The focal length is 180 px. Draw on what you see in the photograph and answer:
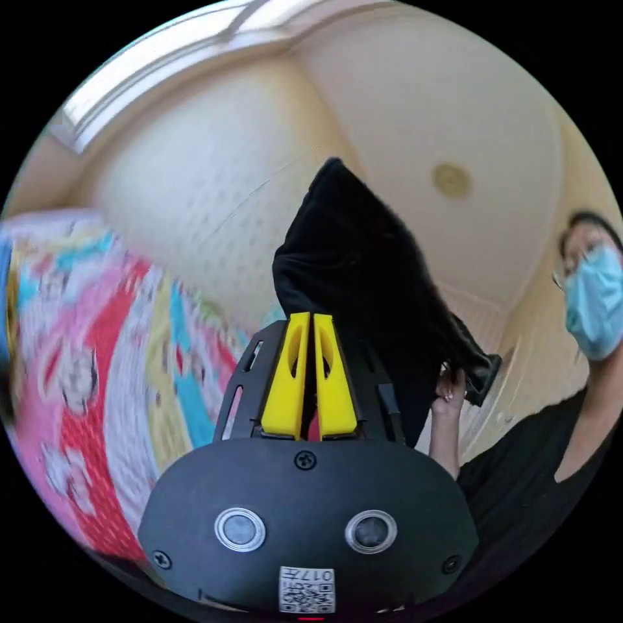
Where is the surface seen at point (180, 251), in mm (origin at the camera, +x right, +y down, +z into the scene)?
(-1041, -520, 1139)

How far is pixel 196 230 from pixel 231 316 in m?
0.832

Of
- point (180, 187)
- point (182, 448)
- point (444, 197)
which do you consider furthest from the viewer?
point (444, 197)

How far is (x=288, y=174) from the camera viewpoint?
1.373 metres

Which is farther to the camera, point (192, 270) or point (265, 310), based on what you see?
point (265, 310)

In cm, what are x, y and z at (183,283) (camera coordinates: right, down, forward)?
(-107.1, -28.7, 124.9)

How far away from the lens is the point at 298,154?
4.293 ft

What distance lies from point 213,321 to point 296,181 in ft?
4.860

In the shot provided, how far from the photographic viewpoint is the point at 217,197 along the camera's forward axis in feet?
3.698

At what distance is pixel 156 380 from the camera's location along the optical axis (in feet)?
1.570

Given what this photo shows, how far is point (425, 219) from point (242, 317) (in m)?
2.341

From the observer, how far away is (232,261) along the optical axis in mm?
1443

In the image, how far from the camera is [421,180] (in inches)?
53.94

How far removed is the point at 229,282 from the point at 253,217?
24.05 inches

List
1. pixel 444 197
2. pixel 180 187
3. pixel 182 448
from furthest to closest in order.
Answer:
pixel 444 197
pixel 180 187
pixel 182 448

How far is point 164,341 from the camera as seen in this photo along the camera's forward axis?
26.80 inches

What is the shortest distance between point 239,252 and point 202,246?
0.324 m

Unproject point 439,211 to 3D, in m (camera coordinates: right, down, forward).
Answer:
(1.381, -1.186, 1.540)

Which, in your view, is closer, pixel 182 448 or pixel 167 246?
pixel 182 448

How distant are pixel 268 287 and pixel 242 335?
530 mm

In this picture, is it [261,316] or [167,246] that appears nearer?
[167,246]

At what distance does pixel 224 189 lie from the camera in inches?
44.32

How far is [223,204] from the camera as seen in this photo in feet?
3.873
